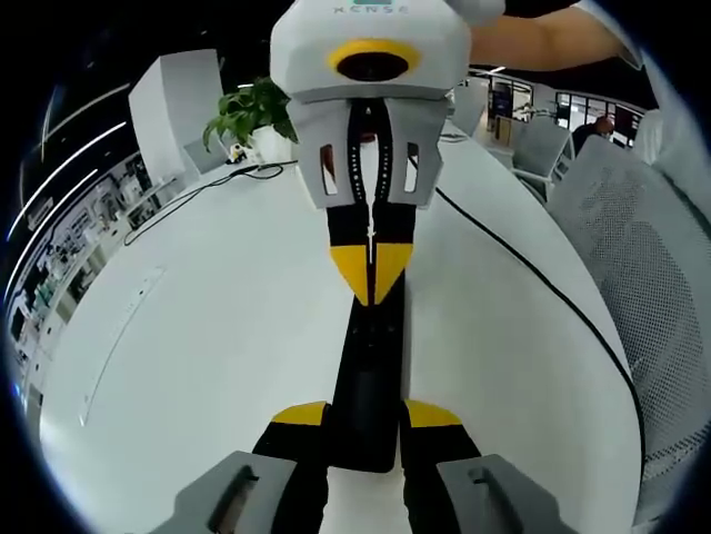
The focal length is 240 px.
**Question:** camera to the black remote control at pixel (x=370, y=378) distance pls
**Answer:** 13.6 centimeters

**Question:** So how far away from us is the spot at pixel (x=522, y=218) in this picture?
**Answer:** 26.0 centimeters

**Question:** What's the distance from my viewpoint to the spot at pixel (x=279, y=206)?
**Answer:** 35.3 centimeters

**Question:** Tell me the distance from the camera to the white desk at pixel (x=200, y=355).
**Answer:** 16.3 centimeters

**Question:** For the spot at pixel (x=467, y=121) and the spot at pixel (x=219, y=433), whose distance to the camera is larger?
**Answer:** the spot at pixel (x=467, y=121)

